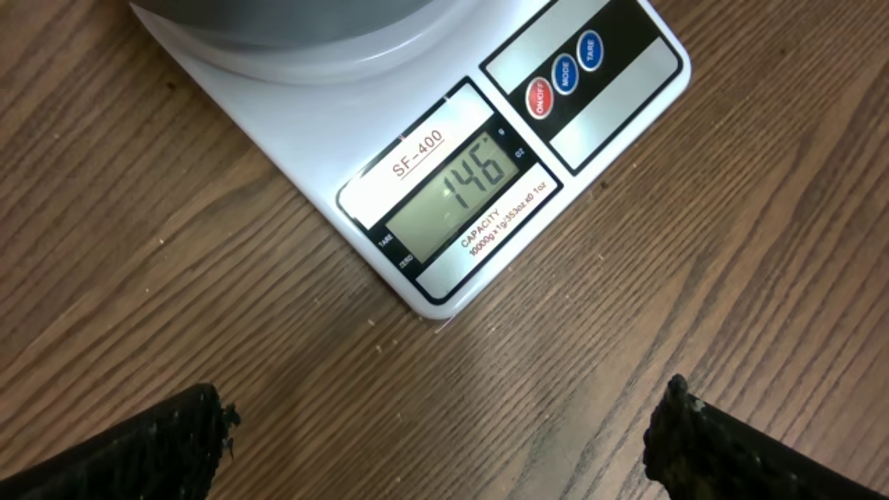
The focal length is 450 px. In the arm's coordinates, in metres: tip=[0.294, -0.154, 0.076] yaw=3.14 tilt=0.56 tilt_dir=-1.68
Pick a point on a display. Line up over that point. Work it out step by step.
Display: pixel (477, 174)
Spot straight below the gripper: (430, 357)
Error right in the image ≈ 0.016 m
Error up in the image ≈ 0.069 m
Image right, in the arm's axes = (cos(yaw), sin(yaw)) = (cos(3.14), sin(3.14)) = (-1.000, 0.002)
Image up, in the arm's axes = (-sin(yaw), cos(yaw)) = (-0.002, -1.000)
Move = error right × image right + error up × image up = 0.016 × (-1.000, 0.002) + 0.069 × (-0.002, -1.000) = (-0.016, -0.069) m
Goal = tip + move = (0.294, -0.154) + (-0.016, -0.069) = (0.278, -0.223) m
Length of the move = √((-0.016)² + (-0.069)²) = 0.071 m
Already lined up (within 0.02 m)? 0.071 ≥ 0.02, so no
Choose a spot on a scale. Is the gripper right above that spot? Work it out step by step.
Scale: pixel (442, 124)
Spot straight below the gripper: (430, 357)
Error right in the image ≈ 0.003 m
Error up in the image ≈ 0.087 m
Image right, in the arm's axes = (cos(yaw), sin(yaw)) = (cos(3.14), sin(3.14)) = (-1.000, 0.002)
Image up, in the arm's axes = (-sin(yaw), cos(yaw)) = (-0.002, -1.000)
Move = error right × image right + error up × image up = 0.003 × (-1.000, 0.002) + 0.087 × (-0.002, -1.000) = (-0.003, -0.087) m
Goal = tip + move = (0.294, -0.154) + (-0.003, -0.087) = (0.291, -0.241) m
Length of the move = √((-0.003)² + (-0.087)²) = 0.087 m
Lined up (within 0.02 m)? 0.087 ≥ 0.02, so no
